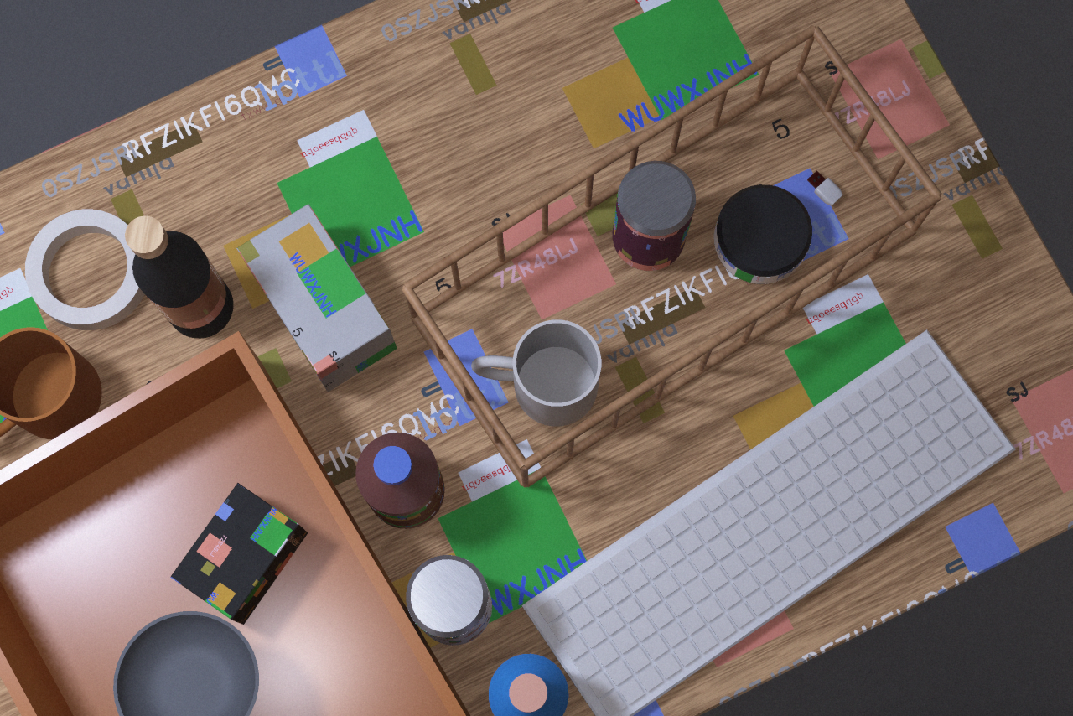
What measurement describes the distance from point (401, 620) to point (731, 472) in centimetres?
32.6

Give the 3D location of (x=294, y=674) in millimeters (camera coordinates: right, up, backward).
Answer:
(-208, -272, -1539)

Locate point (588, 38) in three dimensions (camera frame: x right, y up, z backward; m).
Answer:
(0.048, 0.297, -1.664)

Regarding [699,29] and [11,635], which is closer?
[11,635]

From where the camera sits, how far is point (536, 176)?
163.6 centimetres

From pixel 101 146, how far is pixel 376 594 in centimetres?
48.5

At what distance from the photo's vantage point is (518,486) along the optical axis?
1576 millimetres

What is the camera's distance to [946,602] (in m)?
2.210

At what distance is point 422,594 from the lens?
143.4 centimetres

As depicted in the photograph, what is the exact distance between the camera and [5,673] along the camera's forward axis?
142.5 centimetres

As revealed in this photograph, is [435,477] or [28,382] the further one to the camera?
[28,382]

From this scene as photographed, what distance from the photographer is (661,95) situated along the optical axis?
1.652 m

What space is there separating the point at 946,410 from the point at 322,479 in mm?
548

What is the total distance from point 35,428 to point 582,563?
48.3cm

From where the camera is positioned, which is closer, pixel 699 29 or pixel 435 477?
pixel 435 477

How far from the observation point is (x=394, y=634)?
1546 mm

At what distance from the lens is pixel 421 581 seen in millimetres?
1437
